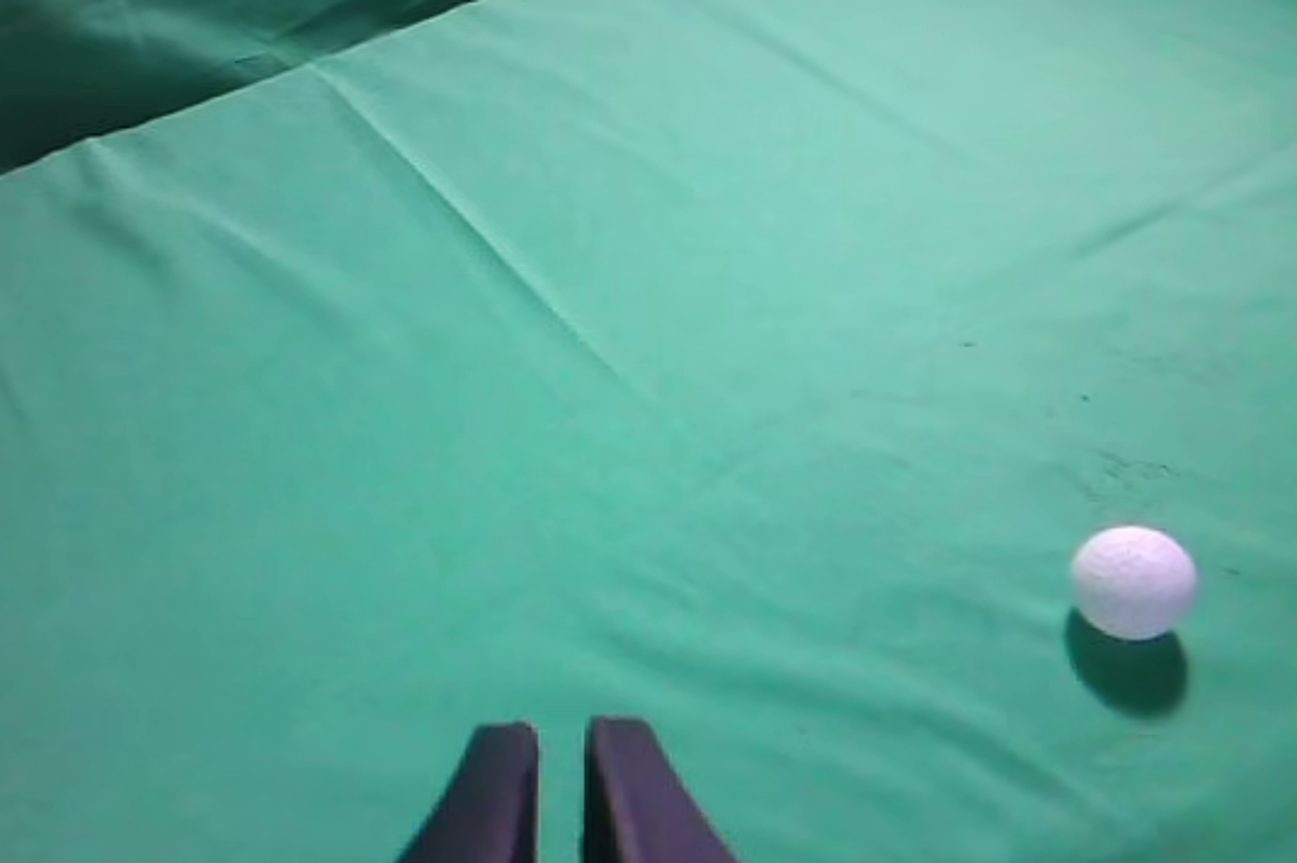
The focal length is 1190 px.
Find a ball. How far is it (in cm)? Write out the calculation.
Location: (1135, 578)
Edge pixels: (1134, 527), (1134, 638)
Apparent span = 638 − 527 = 111 px
Real span ≈ 3.9 cm
Distance = focal length × real span ÷ apparent span = 1190 × 3.9 ÷ 111 = 41.8 cm
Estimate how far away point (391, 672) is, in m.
0.430
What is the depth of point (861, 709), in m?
0.417
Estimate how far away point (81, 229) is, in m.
0.584
